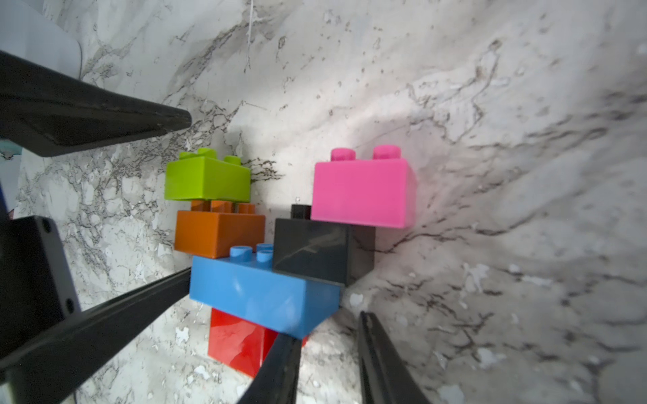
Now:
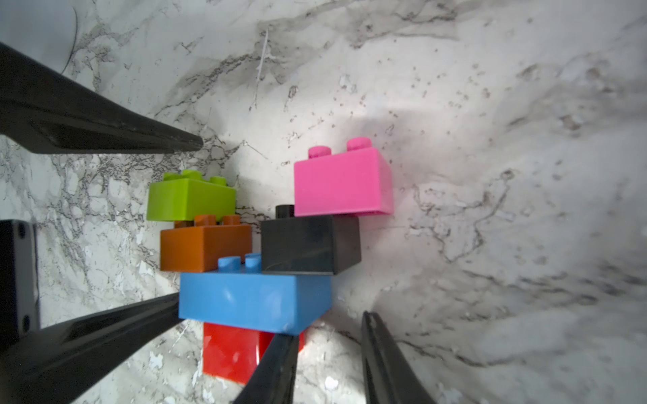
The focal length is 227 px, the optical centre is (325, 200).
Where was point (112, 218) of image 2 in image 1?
[128, 213]
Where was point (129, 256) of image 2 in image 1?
[147, 243]
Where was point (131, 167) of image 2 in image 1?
[141, 160]
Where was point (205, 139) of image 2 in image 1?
[206, 112]
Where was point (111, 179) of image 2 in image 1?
[124, 178]
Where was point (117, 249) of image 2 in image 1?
[135, 241]
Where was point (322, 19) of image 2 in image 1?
out of view
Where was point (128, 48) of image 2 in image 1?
[129, 58]
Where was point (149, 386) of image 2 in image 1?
[178, 362]
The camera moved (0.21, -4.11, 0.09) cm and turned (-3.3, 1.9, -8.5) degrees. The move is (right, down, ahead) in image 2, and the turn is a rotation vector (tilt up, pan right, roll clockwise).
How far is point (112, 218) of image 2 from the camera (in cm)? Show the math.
In image 1: (128, 213)
Lens distortion: small
With the camera's turn undone = (128, 213) rotated by (3.3, -1.9, 8.5) degrees = (115, 169)
Parallax in y = 169 - 218 = -49 px
Pixels from centre = 169 - 200 = -31 px
Depth = (focal length × move down - pixels from centre × move ahead) / parallax = (227 × (-4.11) - (-31) × 0.09) / (-49) = (-932.97 - (-2.79)) / (-49) = -930.18 / (-49) = 19.0 cm
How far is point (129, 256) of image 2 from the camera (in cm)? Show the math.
In image 1: (147, 243)
Lens distortion: small
With the camera's turn undone = (147, 243) rotated by (3.3, -1.9, 8.5) degrees = (132, 203)
Parallax in y = 203 - 256 = -53 px
Pixels from centre = 203 - 200 = 3 px
Depth = (focal length × move down - pixels from centre × move ahead) / parallax = (227 × (-4.11) - 3 × 0.09) / (-53) = (-932.97 - 0.27) / (-53) = -933.24 / (-53) = 17.6 cm
